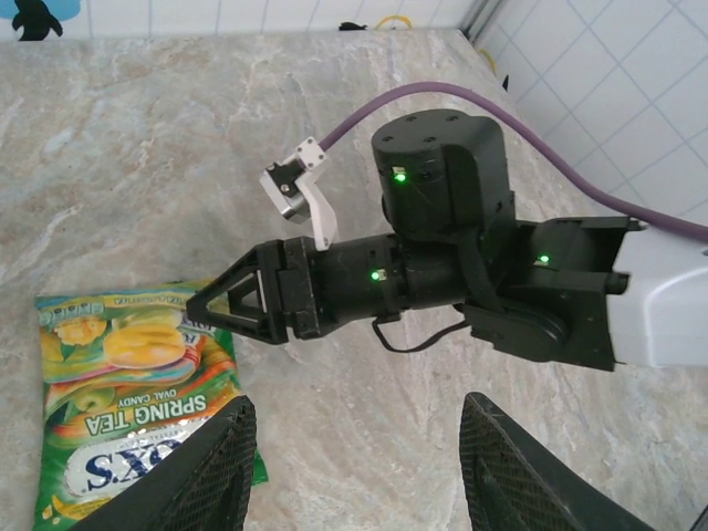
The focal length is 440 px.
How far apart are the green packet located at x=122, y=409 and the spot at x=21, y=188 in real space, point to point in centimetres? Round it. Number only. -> 21
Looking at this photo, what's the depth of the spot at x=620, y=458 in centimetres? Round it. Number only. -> 44
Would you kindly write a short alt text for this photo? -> A black robot arm with green lights reaches toward a colourful packet on a marbled surface.
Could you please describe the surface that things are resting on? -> It is a grey and beige marbled surface with white tiled walls beside it.
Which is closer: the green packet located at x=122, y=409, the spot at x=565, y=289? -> spot at x=565, y=289
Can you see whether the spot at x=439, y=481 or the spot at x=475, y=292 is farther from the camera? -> spot at x=439, y=481
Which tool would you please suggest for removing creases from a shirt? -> A clothes iron
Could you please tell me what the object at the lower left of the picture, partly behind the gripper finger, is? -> A packet of candy
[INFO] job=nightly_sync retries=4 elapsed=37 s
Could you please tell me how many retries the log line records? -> 4 retries
